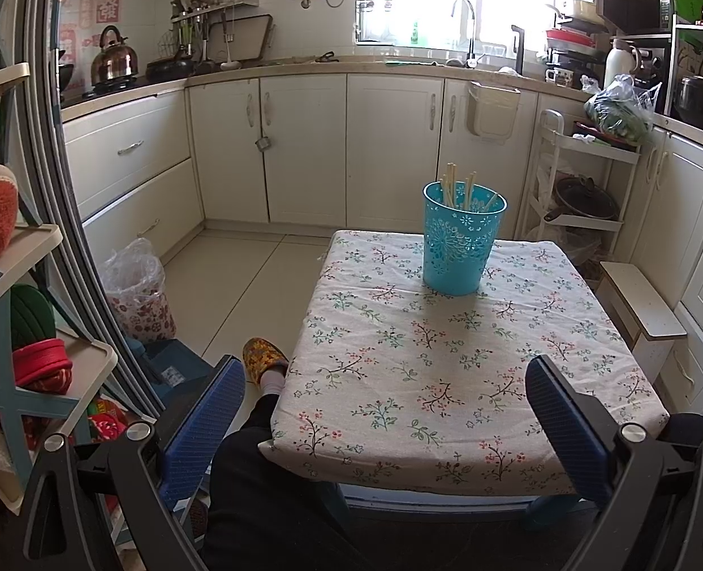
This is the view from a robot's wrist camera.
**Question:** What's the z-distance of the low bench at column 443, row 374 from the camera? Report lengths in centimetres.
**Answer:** 41.9 centimetres.

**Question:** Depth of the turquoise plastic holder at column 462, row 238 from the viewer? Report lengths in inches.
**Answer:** 19.0 inches.

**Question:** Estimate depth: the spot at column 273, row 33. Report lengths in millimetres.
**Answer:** 1472 millimetres.

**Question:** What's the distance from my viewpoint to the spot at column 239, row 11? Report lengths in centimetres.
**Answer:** 139.5 centimetres.

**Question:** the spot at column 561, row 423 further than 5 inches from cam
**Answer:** No.

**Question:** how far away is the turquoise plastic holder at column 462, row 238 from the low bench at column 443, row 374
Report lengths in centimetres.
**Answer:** 19.8 centimetres.

